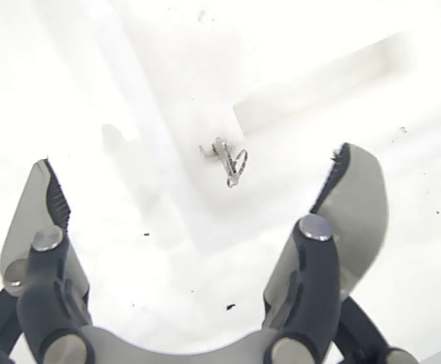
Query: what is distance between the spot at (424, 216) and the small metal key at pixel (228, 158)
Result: That's roughly 17.1 cm.
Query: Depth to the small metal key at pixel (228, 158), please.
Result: Estimated at 16.9 cm.
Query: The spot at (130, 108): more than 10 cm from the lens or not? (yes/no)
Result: Yes.
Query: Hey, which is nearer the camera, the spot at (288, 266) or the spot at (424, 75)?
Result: The nearer one is the spot at (288, 266).
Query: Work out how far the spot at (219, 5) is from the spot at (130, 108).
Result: Looks like 8.2 cm.
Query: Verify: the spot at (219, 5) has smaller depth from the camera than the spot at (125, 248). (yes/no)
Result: Yes.
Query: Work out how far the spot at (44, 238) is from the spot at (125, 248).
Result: Around 13.9 cm, point to point.
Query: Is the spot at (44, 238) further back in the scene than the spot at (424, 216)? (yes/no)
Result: No.
